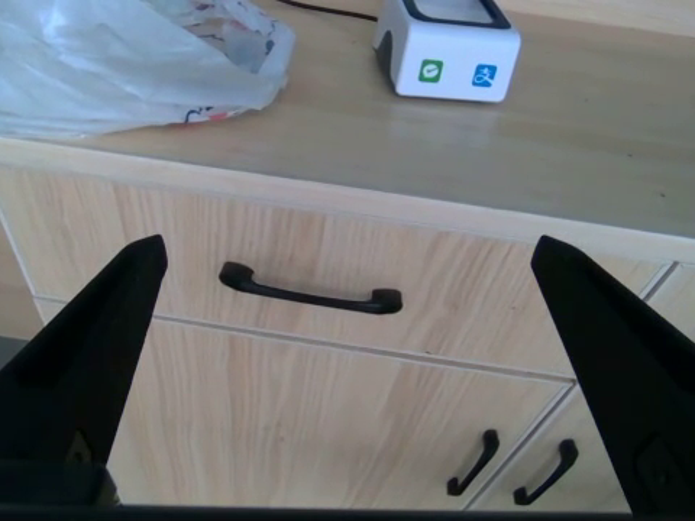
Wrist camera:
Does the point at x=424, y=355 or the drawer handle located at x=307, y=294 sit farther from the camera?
The more distant is the point at x=424, y=355.

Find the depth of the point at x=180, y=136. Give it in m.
0.295 m.

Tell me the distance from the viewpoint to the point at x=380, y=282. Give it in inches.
Looks like 11.9 in.

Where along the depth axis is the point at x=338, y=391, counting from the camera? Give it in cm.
Roughly 38.5 cm from the viewpoint.

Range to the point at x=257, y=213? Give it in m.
About 0.275 m from the camera.

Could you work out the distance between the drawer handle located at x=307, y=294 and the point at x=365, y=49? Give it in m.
They're about 0.265 m apart.

